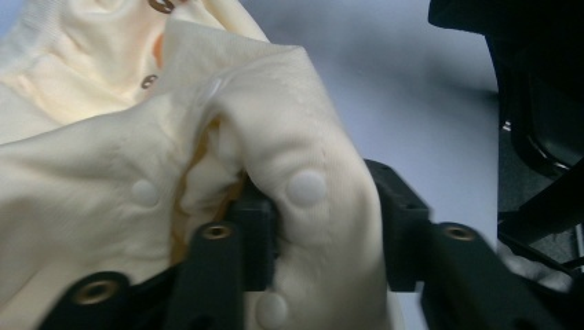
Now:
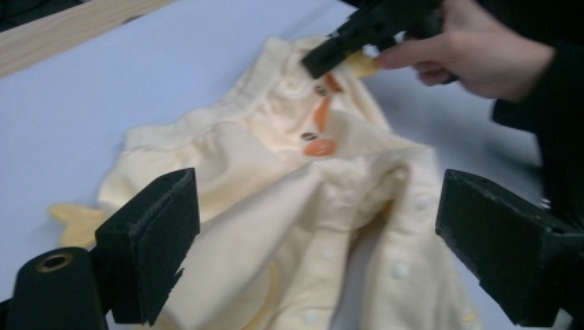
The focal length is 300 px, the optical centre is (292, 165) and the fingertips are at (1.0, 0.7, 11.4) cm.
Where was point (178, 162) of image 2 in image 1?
out of view
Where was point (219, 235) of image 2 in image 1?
out of view
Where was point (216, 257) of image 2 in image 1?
out of view
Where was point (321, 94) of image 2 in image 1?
[164, 9]
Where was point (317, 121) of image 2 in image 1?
[156, 54]
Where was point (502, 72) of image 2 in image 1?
out of view
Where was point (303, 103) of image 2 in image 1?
[124, 28]
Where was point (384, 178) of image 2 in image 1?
[208, 141]
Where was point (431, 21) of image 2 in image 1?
out of view
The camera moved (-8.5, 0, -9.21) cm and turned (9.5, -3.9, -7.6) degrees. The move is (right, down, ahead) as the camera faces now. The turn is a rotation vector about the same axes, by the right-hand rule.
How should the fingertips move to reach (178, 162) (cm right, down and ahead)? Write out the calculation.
Match in image 1: out of view, so can't triangulate
Depth ≈ 23.8 cm
Right of the camera = (x - centre x) * depth / focal length = (178 - 292) * 23.8 / 300 = -9.0 cm
Down from the camera = (y - centre y) * depth / focal length = (162 - 165) * 23.8 / 300 = -0.2 cm
Offset = (right, down, depth) - fingertips = (-9.0, -0.2, 23.8) - (1.0, 0.7, 11.4) = (-10.0, -0.9, 12.4) cm
Would the fingertips close on that exact spot? no
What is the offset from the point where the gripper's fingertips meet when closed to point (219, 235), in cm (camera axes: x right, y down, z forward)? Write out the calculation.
Match in image 1: out of view, so can't triangulate
Depth ≈ 16.1 cm
Right of the camera = (x - centre x) * depth / focal length = (219 - 292) * 16.1 / 300 = -3.9 cm
Down from the camera = (y - centre y) * depth / focal length = (235 - 165) * 16.1 / 300 = 3.8 cm
Offset = (right, down, depth) - fingertips = (-3.9, 3.8, 16.1) - (1.0, 0.7, 11.4) = (-4.9, 3.1, 4.7) cm
Would the fingertips close on that exact spot? no
